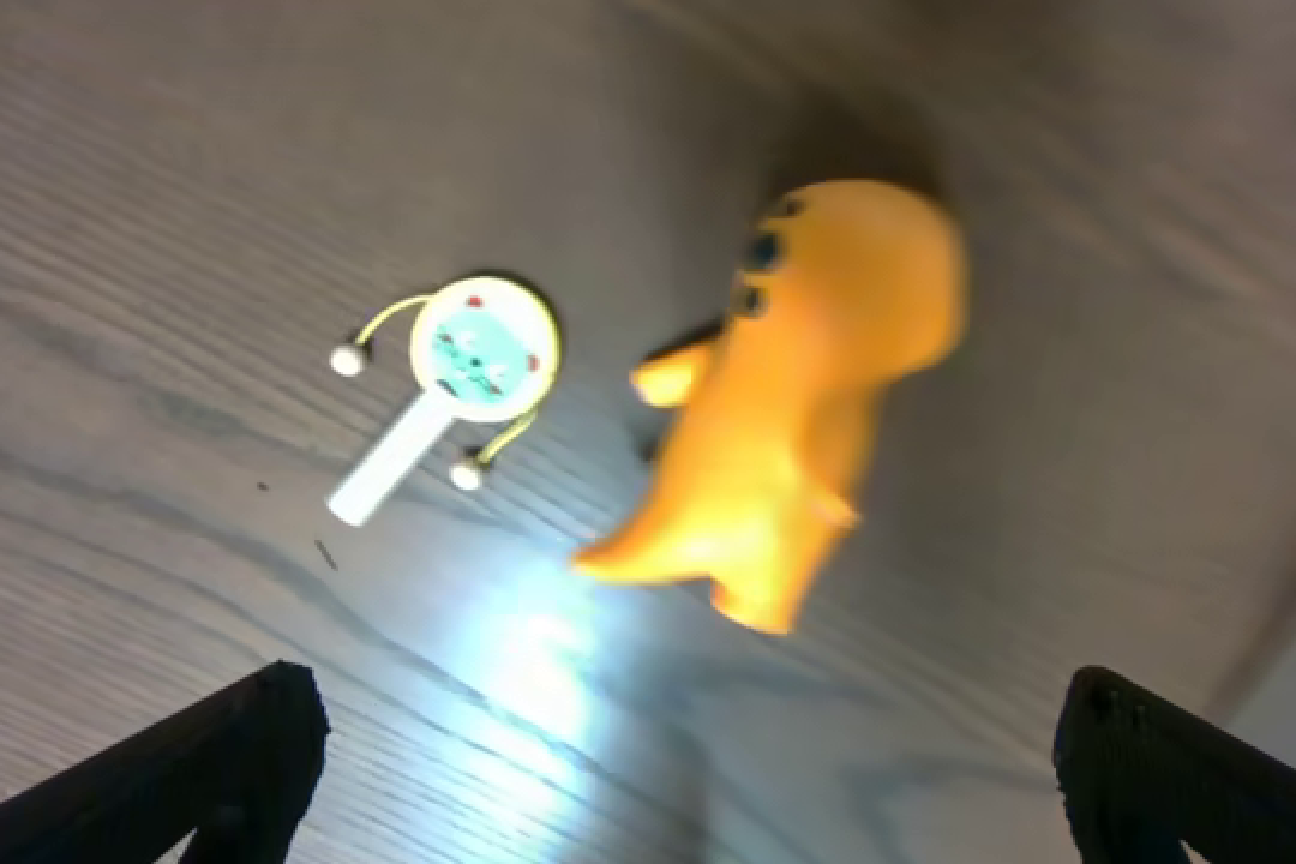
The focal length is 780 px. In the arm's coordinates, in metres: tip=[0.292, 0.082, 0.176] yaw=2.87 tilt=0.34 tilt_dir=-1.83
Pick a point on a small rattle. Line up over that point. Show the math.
Small rattle: pixel (454, 382)
Spot straight below the gripper: (678, 495)
Error right in the picture ≈ -0.079 m
Error up in the picture ≈ 0.030 m
Picture right, in the arm's axes = (cos(yaw), sin(yaw)) = (cos(2.87), sin(2.87)) = (-0.963, 0.268)
Picture up, in the arm's axes = (-sin(yaw), cos(yaw)) = (-0.268, -0.963)
Move = error right · picture right + error up · picture up = -0.079 · (-0.963, 0.268) + 0.030 · (-0.268, -0.963) = (0.068, -0.050) m
Goal = tip + move = (0.292, 0.082) + (0.068, -0.050) = (0.360, 0.032) m
Distance to move = √(0.068² + (-0.050)²) = 0.084 m
Lined up to begin with (within 0.02 m)? 0.084 ≥ 0.02, so no
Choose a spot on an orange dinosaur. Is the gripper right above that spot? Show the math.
Orange dinosaur: pixel (805, 394)
Spot straight below the gripper: (678, 495)
Error right in the picture ≈ 0.035 m
Error up in the picture ≈ 0.031 m
Picture right, in the arm's axes = (cos(yaw), sin(yaw)) = (cos(2.87), sin(2.87)) = (-0.963, 0.268)
Picture up, in the arm's axes = (-sin(yaw), cos(yaw)) = (-0.268, -0.963)
Move = error right · picture right + error up · picture up = 0.035 · (-0.963, 0.268) + 0.031 · (-0.268, -0.963) = (-0.042, -0.020) m
Goal = tip + move = (0.292, 0.082) + (-0.042, -0.020) = (0.250, 0.062) m
Distance to move = √((-0.042)² + (-0.020)²) = 0.047 m
Lined up (within 0.02 m)? 0.047 ≥ 0.02, so no
